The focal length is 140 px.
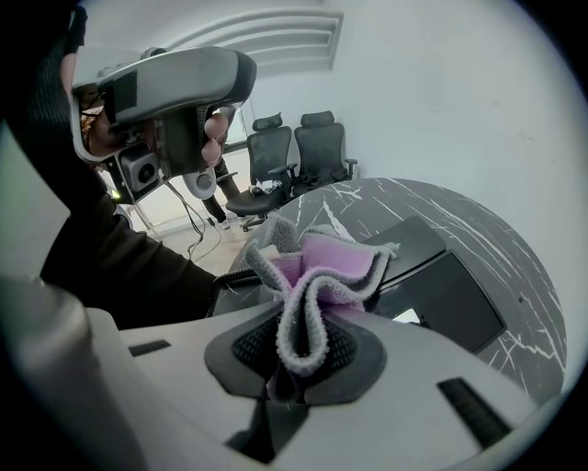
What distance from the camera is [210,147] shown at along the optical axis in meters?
0.083

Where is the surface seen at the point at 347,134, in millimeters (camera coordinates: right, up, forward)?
(510, 1012, 1189)

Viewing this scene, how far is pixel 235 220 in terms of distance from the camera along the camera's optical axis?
188.0cm

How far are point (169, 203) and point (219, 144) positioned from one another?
2746 mm

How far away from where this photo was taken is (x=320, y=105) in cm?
115.0

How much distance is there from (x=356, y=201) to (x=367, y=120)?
1013mm

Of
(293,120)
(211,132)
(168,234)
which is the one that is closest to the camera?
(211,132)

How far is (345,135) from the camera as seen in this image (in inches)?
48.32

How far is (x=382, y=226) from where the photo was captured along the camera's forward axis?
0.840 feet

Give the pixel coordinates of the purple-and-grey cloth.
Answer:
[321, 267]

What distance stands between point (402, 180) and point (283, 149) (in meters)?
1.105

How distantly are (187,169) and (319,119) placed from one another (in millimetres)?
1582

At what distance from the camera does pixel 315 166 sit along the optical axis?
4.447 ft

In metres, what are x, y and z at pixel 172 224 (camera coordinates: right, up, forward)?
(-2.205, 0.188, 1.967)

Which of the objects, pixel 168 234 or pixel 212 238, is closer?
pixel 212 238

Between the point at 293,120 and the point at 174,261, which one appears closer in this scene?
the point at 174,261

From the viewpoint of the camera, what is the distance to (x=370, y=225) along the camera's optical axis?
264 millimetres

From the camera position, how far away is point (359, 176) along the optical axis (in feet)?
4.049

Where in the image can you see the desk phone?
(440, 293)
